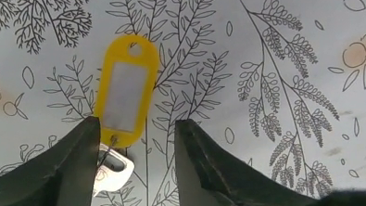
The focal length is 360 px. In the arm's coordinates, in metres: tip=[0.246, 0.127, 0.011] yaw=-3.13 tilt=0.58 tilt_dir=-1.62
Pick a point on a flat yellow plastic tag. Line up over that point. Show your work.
Flat yellow plastic tag: pixel (124, 87)
Where the gripper would land: (134, 121)
Offset right in the picture ≈ -0.004 m
Offset up in the picture ≈ 0.015 m
Picture right, in the arm's axes = (cos(yaw), sin(yaw)) = (cos(-3.13), sin(-3.13)) = (-1.000, -0.012)
Picture up, in the arm's axes = (-sin(yaw), cos(yaw)) = (0.012, -1.000)
Move = offset right × picture right + offset up × picture up = -0.004 × (-1.000, -0.012) + 0.015 × (0.012, -1.000) = (0.004, -0.015) m
Target = tip + move = (0.246, 0.127) + (0.004, -0.015) = (0.250, 0.112) m
Length of the move = √(0.004² + (-0.015)²) = 0.016 m
Lined up before moving (within 0.02 m)? 0.016 < 0.02, so yes
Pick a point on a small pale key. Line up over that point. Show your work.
Small pale key: pixel (111, 175)
Where the gripper would land: (134, 121)
Offset right in the picture ≈ -0.010 m
Offset up in the picture ≈ -0.026 m
Picture right, in the arm's axes = (cos(yaw), sin(yaw)) = (cos(-3.13), sin(-3.13)) = (-1.000, -0.012)
Picture up, in the arm's axes = (-sin(yaw), cos(yaw)) = (0.012, -1.000)
Move = offset right × picture right + offset up × picture up = -0.010 × (-1.000, -0.012) + (-0.026) × (0.012, -1.000) = (0.010, 0.026) m
Target = tip + move = (0.246, 0.127) + (0.010, 0.026) = (0.256, 0.153) m
Length of the move = √(0.010² + 0.026²) = 0.028 m
Lined up before moving (within 0.02 m)? 0.028 ≥ 0.02, so no
